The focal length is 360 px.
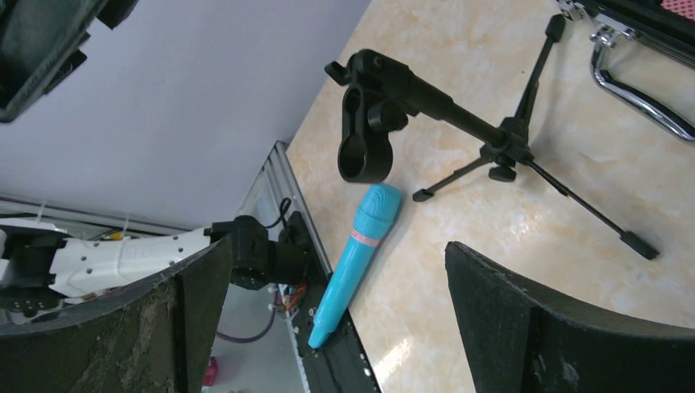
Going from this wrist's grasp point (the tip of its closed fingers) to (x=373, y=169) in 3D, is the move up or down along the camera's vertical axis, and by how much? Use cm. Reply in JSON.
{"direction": "up", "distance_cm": 3.7}

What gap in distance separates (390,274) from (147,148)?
0.534 meters

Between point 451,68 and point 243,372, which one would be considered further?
point 243,372

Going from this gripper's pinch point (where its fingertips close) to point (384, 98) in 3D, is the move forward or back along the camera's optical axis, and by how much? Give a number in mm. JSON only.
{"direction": "forward", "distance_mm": 49}

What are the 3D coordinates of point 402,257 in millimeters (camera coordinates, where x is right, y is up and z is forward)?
(63, -67, 405)

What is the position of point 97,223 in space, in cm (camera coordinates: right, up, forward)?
(-50.6, -5.1, 71.0)

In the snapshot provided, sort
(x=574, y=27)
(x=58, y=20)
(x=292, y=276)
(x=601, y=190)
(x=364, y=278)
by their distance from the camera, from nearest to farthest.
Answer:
(x=58, y=20) → (x=601, y=190) → (x=574, y=27) → (x=364, y=278) → (x=292, y=276)

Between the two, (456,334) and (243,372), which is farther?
(243,372)

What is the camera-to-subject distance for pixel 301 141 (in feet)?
2.198

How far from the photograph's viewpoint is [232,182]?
2.579 ft

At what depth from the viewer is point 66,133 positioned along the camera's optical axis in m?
0.603

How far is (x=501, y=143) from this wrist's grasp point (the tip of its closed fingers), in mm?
196

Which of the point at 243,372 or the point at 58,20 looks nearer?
the point at 58,20

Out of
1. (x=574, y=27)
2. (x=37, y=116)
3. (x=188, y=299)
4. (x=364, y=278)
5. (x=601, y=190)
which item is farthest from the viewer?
(x=37, y=116)

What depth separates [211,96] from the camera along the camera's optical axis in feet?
2.128

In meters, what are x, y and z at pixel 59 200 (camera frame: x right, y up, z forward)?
(-0.555, -0.002, 0.675)

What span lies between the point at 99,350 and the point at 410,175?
0.381 meters

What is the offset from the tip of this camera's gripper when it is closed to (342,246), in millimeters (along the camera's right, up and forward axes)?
(-4, -46, 351)

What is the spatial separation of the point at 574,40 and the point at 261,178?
0.617 m

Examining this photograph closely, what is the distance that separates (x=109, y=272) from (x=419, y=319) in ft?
1.245

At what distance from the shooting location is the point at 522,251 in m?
0.298

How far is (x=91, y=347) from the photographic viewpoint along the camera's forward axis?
66 millimetres

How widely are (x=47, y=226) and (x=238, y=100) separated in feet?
1.425

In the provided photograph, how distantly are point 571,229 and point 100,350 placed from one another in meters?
0.301

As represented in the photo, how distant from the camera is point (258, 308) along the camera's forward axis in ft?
2.145

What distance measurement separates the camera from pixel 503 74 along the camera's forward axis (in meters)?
0.351

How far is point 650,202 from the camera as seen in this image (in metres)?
0.236
